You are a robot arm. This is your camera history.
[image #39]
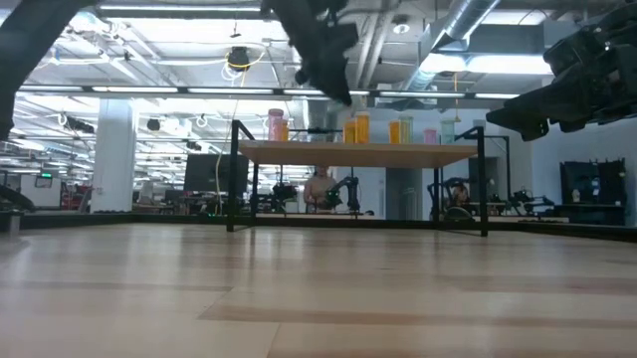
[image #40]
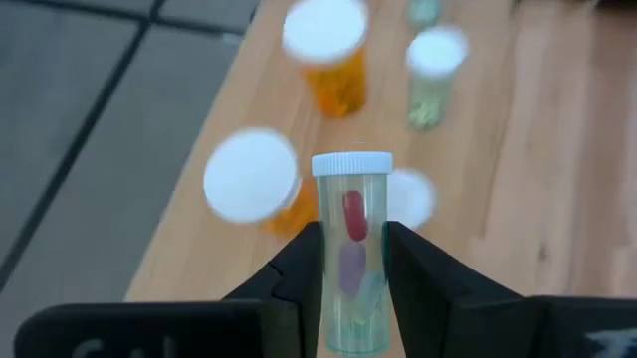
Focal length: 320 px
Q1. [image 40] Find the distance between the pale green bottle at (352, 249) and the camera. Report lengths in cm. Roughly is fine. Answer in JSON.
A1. {"answer_cm": 10}

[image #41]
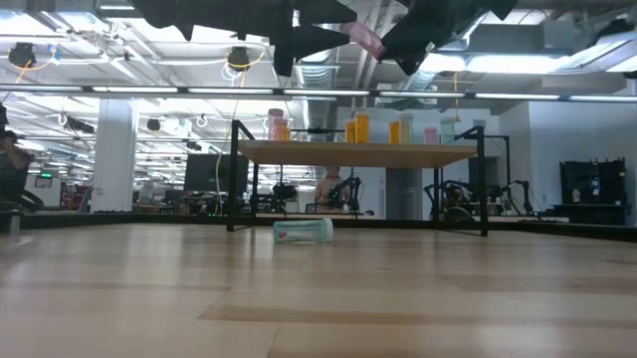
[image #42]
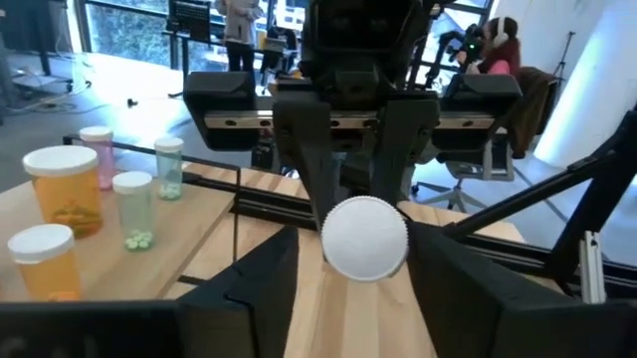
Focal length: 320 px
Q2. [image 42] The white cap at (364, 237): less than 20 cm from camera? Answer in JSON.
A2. {"answer": true}

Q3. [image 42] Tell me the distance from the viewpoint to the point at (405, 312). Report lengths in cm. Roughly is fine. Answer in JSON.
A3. {"answer_cm": 44}

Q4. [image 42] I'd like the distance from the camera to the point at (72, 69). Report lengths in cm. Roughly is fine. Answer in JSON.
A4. {"answer_cm": 374}

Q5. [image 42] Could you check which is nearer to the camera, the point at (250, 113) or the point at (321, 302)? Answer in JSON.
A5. {"answer": "point at (250, 113)"}

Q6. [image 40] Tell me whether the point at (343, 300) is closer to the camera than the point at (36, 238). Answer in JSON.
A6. {"answer": true}

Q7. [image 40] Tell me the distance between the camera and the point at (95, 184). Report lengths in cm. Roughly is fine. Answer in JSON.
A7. {"answer_cm": 145}

